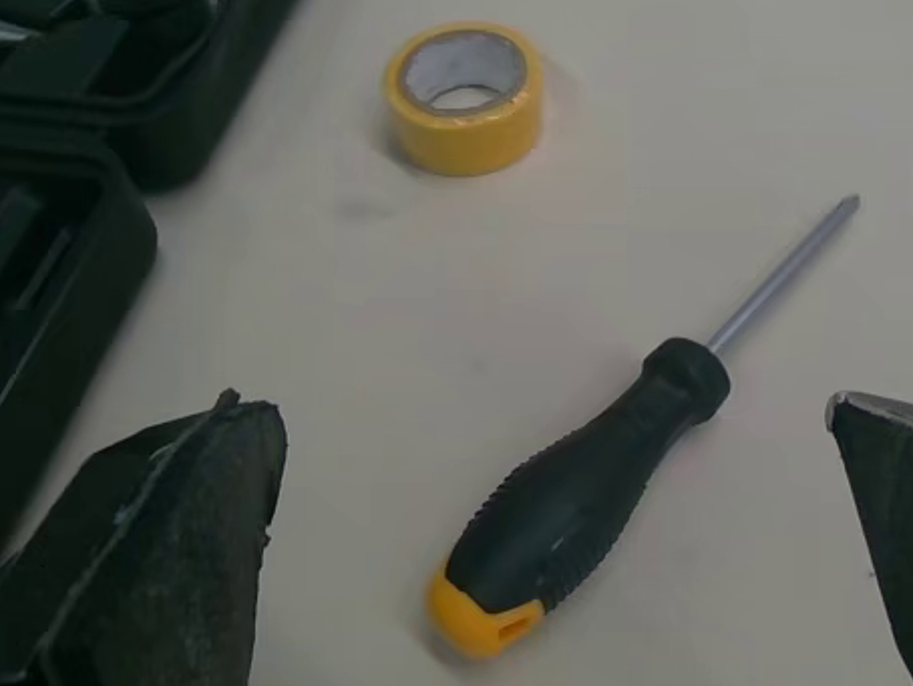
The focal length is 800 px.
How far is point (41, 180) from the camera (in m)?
0.21
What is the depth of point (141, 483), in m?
0.07
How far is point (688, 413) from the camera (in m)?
0.18
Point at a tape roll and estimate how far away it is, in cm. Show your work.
Location: (451, 141)
Edges: (387, 99), (541, 99)
Size in pixels = 541 - 387 = 154 px
True size ≈ 4.6 cm
Depth = focal length * true size / size in pixels = 800 * 4.6 / 154 = 23.9 cm
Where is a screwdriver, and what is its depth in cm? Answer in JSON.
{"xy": [545, 530], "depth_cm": 16.2}
